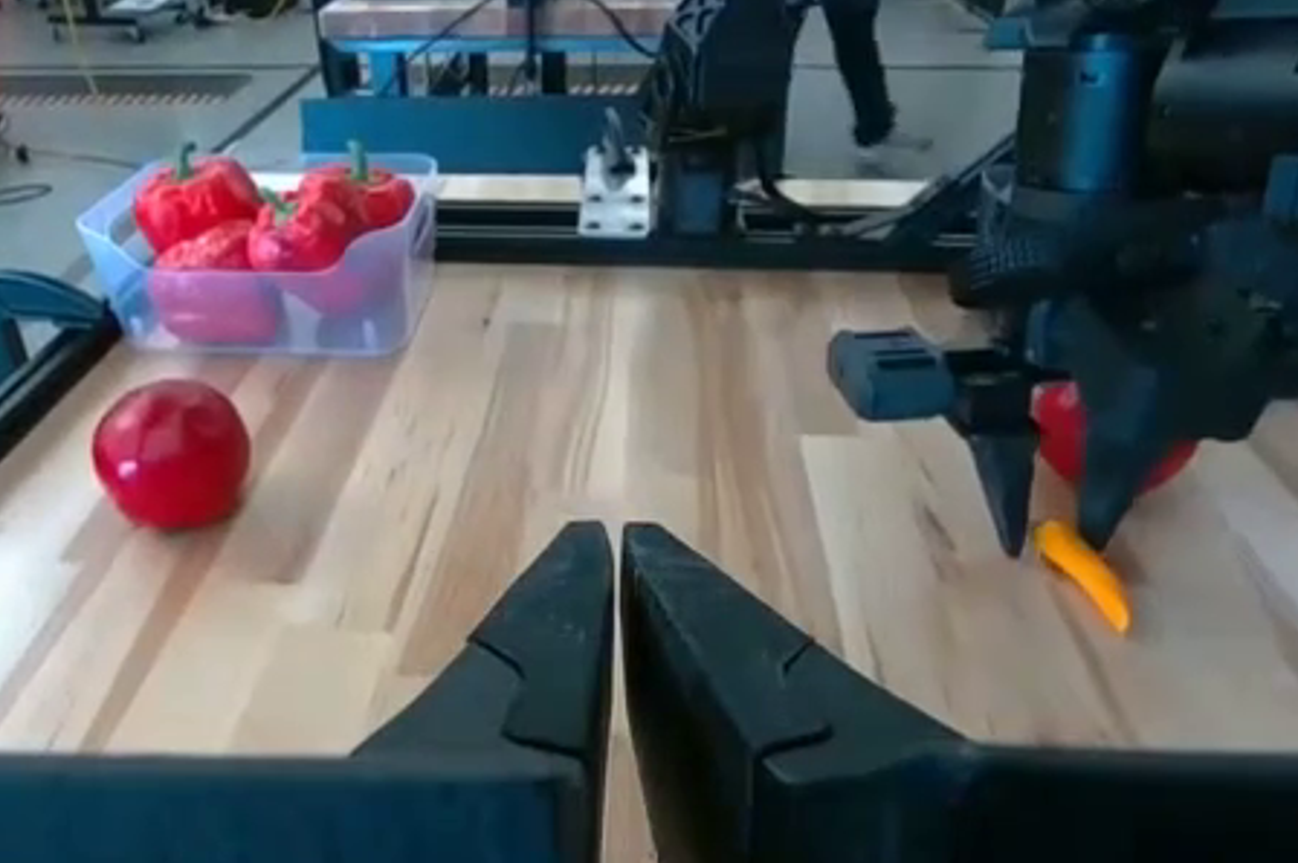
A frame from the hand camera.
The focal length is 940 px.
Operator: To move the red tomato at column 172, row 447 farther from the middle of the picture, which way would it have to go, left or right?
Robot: Left.
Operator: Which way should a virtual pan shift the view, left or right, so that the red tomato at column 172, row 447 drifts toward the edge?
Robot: Right.
